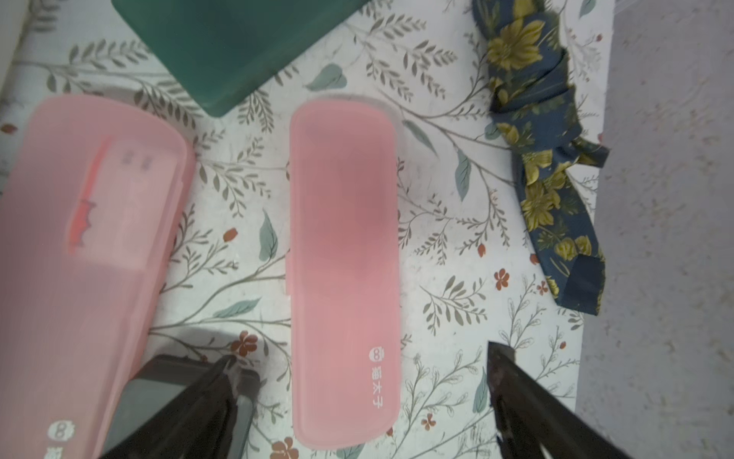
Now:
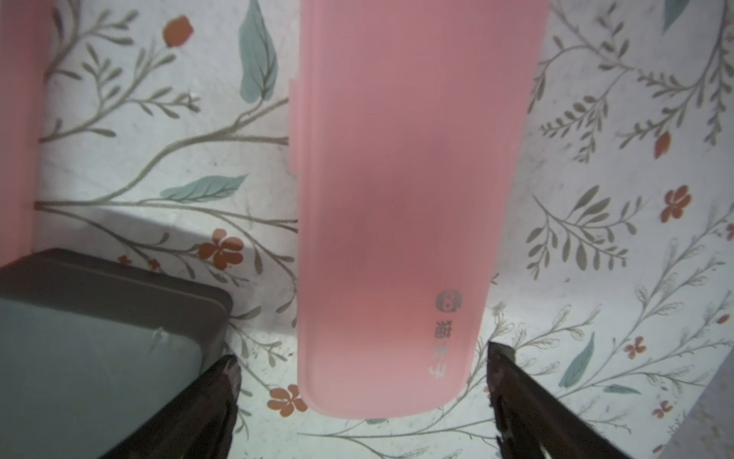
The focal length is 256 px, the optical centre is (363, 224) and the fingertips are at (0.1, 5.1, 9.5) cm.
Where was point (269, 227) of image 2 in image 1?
[272, 325]
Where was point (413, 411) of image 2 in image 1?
[369, 436]
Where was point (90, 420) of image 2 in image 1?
out of view
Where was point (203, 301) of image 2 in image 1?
[235, 377]
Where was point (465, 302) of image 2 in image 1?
[387, 353]
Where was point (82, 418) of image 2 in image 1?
out of view
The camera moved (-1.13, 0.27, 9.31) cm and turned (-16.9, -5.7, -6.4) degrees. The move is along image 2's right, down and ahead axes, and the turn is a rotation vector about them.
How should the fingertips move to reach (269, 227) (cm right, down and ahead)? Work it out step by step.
In image 1: (272, 325)
Lens distortion: small
With the camera's turn undone = (272, 325) rotated by (16.9, 5.7, 6.4) degrees = (299, 235)
Shift in x = 299 - 269 = 30 px
Pixels from centre = 299 - 363 = -64 px
Depth = (focal length · move right - pixels from centre · move ahead) / shift = (256 · (-1.13) - (-64) · 9.31) / 30 = (-289.28 - (-595.84)) / 30 = 306.56 / 30 = 10.2 cm
Right of the camera = (x - centre x) · depth / focal length = (269 - 363) · 10.2 / 256 = -3.7 cm
Down from the camera = (y - centre y) · depth / focal length = (227 - 224) · 10.2 / 256 = 0.1 cm
From the fingertips = (right, down, depth) - fingertips = (-3.7, 0.1, 10.2) - (0.1, 5.1, 9.5) = (-3.8, -5.0, 0.7) cm
Between the fingers? no
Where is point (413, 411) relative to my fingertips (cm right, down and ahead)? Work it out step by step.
In image 1: (369, 436)
Lens distortion: small, but non-square pixels can throw off triangulation
Depth by eye ≈ 11.4 cm
Right of the camera ≈ 2.2 cm
Down from the camera ≈ 7.8 cm
From the fingertips = (right, down, depth) - fingertips = (2.2, 7.8, 11.4) - (0.1, 5.1, 9.5) = (2.1, 2.7, 1.9) cm
Between the fingers? no
